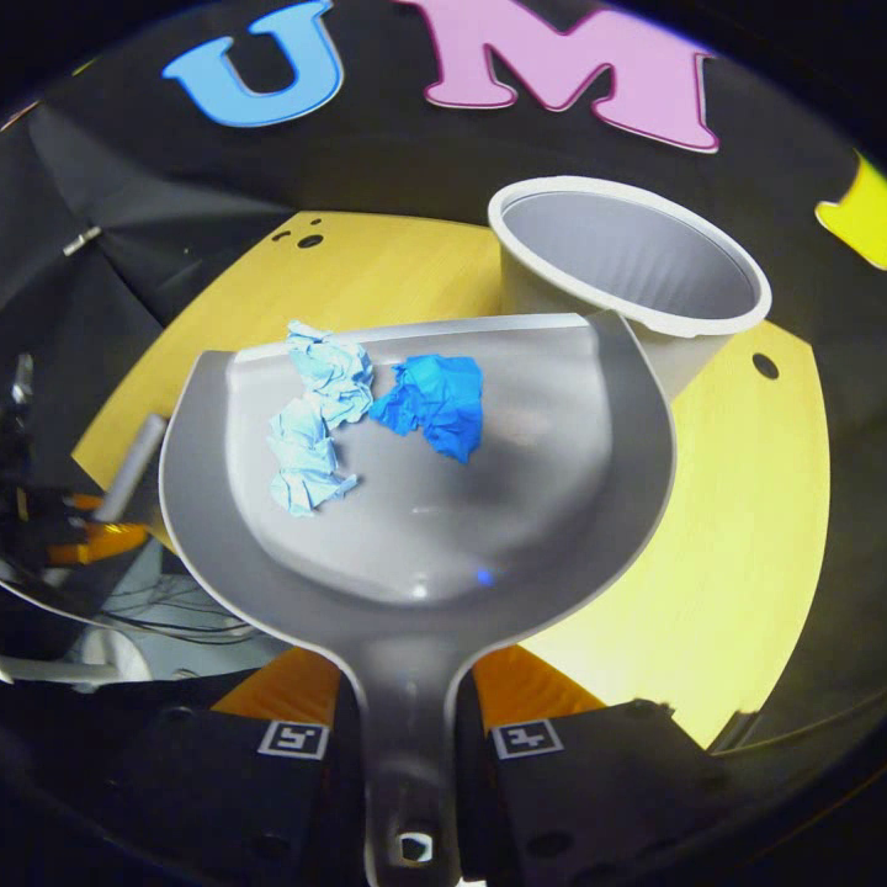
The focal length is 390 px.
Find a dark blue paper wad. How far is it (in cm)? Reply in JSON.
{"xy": [434, 400], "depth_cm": 16.1}
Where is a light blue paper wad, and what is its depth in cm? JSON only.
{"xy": [311, 424], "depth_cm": 16.6}
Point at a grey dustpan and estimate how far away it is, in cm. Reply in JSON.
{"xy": [473, 530], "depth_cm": 14.6}
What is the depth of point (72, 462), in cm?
70.1
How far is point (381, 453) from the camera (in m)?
0.16
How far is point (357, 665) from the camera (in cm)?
9.9
